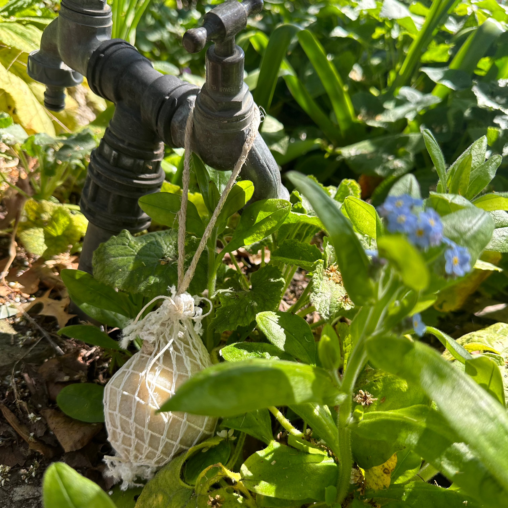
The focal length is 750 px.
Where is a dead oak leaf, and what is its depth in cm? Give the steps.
Pixel: (51, 308)
Edge pixels: (22, 305), (75, 315)
Apparent size = √((75 - 22)² + (315 - 305)²) = 54 px
Actual size ≈ 3.7 cm
Depth = focal length × actual size / apparent size = 750 × 3.7 / 54 = 51.4 cm
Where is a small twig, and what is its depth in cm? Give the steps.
Pixel: (44, 334)
Edge pixels: (22, 309), (63, 354)
Apparent size = √((63 - 22)² + (354 - 309)²) = 61 px
Actual size ≈ 4.1 cm
Depth = focal length × actual size / apparent size = 750 × 4.1 / 61 = 50.4 cm
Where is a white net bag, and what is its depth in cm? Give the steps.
Pixel: (164, 360)
Edge pixels: (125, 488), (256, 107)
Apparent size = √((256 - 125)² + (488 - 107)²) = 403 px
Actual size ≈ 21.7 cm
Depth = focal length × actual size / apparent size = 750 × 21.7 / 403 = 40.4 cm
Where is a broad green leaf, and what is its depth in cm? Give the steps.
Pixel: (239, 384)
Edge pixels: (163, 404), (333, 381)
Apparent size = √((333 - 163)² + (404 - 381)²) = 172 px
Actual size ≈ 6.6 cm
Depth = focal length × actual size / apparent size = 750 × 6.6 / 172 = 28.8 cm
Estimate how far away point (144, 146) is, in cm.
46.5
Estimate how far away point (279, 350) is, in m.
0.411
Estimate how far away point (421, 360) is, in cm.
29.9
